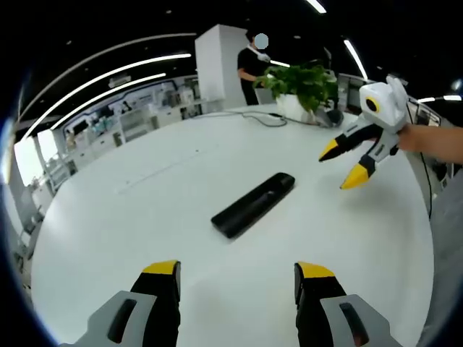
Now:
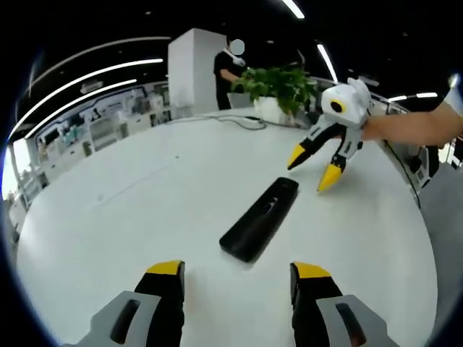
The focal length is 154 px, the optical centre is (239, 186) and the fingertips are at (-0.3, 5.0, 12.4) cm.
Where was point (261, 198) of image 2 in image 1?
[258, 188]
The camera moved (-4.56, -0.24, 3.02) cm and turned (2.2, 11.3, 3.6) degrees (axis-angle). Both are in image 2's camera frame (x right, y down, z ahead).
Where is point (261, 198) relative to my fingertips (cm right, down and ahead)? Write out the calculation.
Same point in image 1: (258, 188)
Lens distortion: small
Corrected for the turn = (258, 188) rotated by (-2.2, -11.3, -3.6) degrees = (228, 194)
Parallax in x = 228 - 261 = -33 px
Pixels from centre = 228 - 239 = -11 px
Depth = (focal length * move right - pixels from centre * move ahead) / parallax = (154 * (-4.56) - (-11) * 3.02) / (-33) = (-702.24 - (-33.22)) / (-33) = -669.02 / (-33) = 20.3 cm
Right of the camera = (x - centre x) * depth / focal length = (261 - 239) * 20.3 / 154 = 2.9 cm
Down from the camera = (y - centre y) * depth / focal length = (198 - 186) * 20.3 / 154 = 1.6 cm
Offset = (right, down, depth) - fingertips = (2.9, 1.6, 20.3) - (-0.3, 5.0, 12.4) = (3.2, -3.4, 7.9) cm
Between the fingers? no
